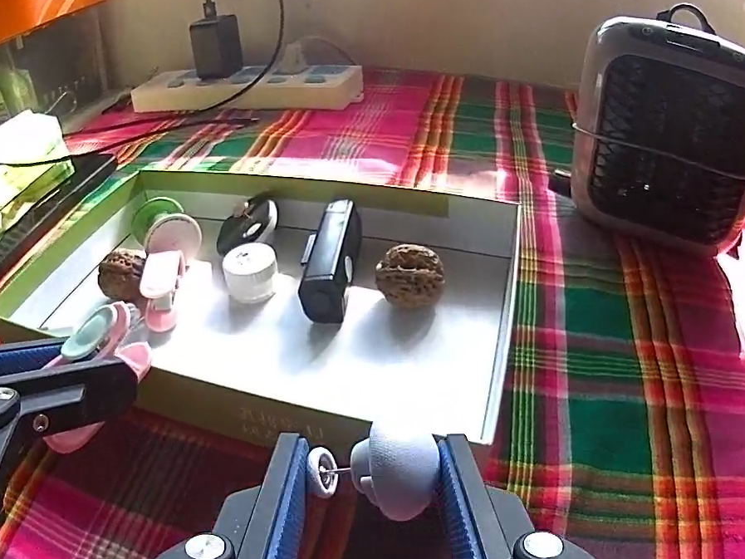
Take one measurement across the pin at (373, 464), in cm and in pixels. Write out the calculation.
Actual size ≈ 1.6 cm
Edge pixels: (366, 497), (383, 424)
Size in pixels = √((383 − 366)² + (497 − 424)²) = 75 px
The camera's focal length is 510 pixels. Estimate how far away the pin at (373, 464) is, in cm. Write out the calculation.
Distance = focal length × actual size ÷ size in pixels = 510 × 1.6 ÷ 75 = 10.9 cm
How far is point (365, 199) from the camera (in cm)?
26.8
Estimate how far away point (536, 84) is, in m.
0.51
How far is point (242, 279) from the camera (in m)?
0.24
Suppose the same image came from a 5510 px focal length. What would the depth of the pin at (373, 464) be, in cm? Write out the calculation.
Distance = focal length × actual size ÷ size in pixels = 5510 × 1.6 ÷ 75 = 117.5 cm
